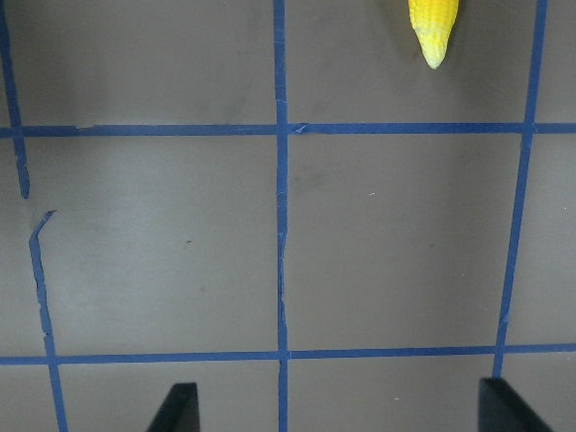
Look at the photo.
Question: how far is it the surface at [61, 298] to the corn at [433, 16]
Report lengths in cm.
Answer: 43.7 cm

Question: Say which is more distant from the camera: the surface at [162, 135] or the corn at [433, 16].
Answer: the surface at [162, 135]

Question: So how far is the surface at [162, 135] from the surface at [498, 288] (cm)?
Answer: 37.3 cm

